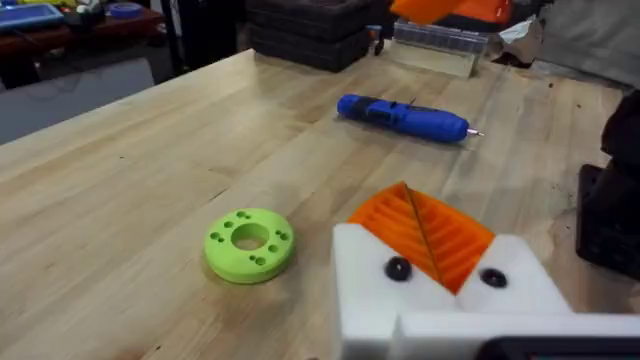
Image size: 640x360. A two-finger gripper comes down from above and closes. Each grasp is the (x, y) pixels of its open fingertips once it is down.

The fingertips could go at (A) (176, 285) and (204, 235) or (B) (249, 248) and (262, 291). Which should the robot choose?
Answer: B

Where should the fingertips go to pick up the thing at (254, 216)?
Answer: [[253, 247], [303, 241]]

